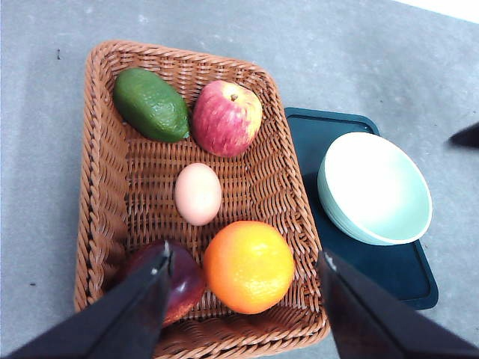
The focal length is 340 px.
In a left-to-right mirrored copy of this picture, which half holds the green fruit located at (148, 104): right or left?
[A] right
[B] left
A

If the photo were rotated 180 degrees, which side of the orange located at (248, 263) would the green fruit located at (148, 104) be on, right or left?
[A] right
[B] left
A

